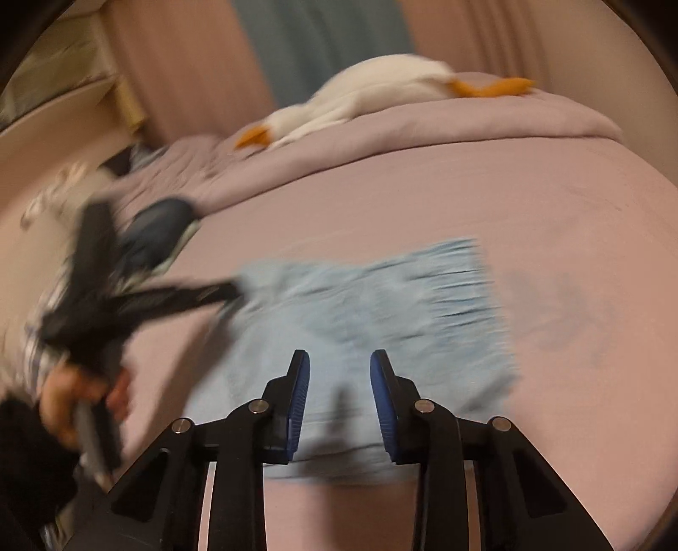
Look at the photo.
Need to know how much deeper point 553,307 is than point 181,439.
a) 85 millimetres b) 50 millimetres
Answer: a) 85 millimetres
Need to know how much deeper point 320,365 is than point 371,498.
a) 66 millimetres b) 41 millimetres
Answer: a) 66 millimetres
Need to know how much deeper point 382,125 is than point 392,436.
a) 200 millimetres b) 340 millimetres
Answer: b) 340 millimetres
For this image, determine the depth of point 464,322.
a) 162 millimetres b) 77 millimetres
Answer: a) 162 millimetres
